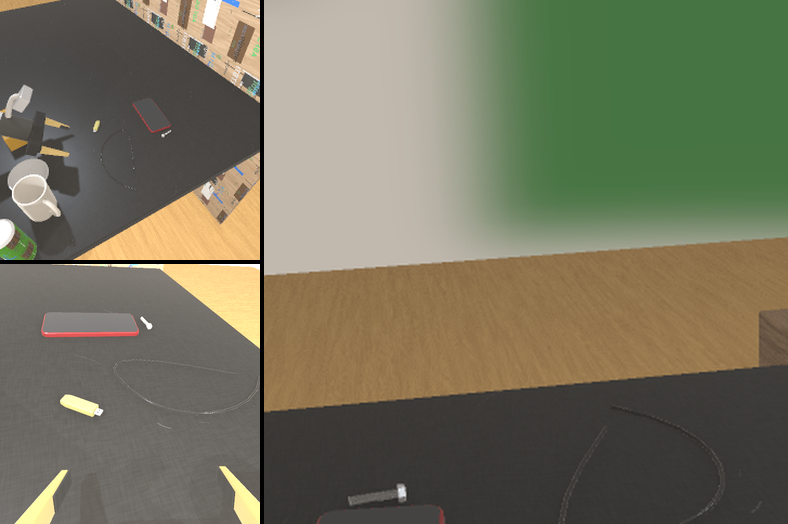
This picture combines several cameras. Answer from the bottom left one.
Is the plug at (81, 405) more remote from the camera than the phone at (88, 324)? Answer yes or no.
No

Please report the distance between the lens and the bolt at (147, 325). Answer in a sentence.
In this image, the depth of the bolt at (147, 325) is roughly 0.367 meters.

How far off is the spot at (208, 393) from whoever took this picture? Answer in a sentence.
From the lens, the spot at (208, 393) is about 0.261 meters away.

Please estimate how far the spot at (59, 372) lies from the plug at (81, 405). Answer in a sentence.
The spot at (59, 372) and the plug at (81, 405) sit about 0.071 meters from each other.

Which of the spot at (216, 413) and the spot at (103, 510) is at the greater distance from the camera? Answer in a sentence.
Given the spot at (216, 413) and the spot at (103, 510), the farther one from the lens is the spot at (216, 413).

